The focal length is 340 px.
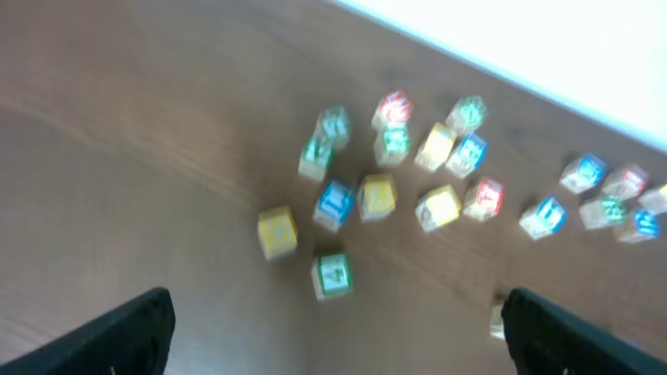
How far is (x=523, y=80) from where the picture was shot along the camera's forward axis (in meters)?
0.51

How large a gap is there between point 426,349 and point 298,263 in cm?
15.4

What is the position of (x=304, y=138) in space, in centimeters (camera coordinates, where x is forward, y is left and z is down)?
(39.9, 3.7, -5.9)

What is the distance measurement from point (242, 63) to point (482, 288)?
1.275 ft

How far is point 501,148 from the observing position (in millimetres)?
459

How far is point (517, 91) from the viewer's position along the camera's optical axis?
510 millimetres

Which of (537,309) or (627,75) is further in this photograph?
(627,75)

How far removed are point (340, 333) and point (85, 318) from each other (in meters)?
0.22

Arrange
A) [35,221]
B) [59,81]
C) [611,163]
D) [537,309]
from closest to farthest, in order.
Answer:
[537,309] → [35,221] → [59,81] → [611,163]

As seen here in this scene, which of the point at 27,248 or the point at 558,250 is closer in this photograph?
the point at 27,248

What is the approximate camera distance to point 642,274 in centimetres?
42.8

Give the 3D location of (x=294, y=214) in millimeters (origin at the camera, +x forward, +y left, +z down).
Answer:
(360, 45, 28)

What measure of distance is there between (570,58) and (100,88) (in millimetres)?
591

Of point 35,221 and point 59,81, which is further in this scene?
point 59,81

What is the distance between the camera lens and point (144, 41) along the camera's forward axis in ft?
1.32

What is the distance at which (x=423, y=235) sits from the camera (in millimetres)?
382

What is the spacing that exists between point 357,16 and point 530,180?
0.34 m

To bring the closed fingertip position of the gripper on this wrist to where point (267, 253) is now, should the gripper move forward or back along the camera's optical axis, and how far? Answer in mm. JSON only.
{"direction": "forward", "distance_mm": 216}

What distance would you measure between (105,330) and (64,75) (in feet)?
1.36

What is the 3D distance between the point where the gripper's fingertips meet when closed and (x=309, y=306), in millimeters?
246

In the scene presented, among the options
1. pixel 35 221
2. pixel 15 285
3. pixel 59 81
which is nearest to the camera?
pixel 15 285

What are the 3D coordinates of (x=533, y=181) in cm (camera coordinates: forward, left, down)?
(44.9, -26.2, -0.8)

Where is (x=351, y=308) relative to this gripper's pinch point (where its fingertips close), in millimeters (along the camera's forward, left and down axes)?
(239, -16, 86)

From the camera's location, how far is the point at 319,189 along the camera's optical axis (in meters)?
0.38

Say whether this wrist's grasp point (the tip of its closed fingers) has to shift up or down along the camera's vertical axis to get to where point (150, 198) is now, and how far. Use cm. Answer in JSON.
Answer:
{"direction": "up", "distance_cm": 2.3}

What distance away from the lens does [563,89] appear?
19.76 inches

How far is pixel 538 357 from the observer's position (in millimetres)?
81
